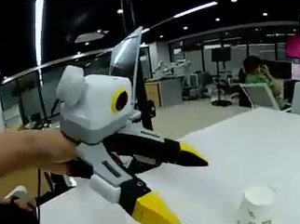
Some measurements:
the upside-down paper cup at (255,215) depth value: 0.7 ft
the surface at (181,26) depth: 17.3 ft
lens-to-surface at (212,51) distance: 14.0 ft
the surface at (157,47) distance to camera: 18.1 ft
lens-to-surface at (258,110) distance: 3.3 ft
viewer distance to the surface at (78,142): 0.7 ft
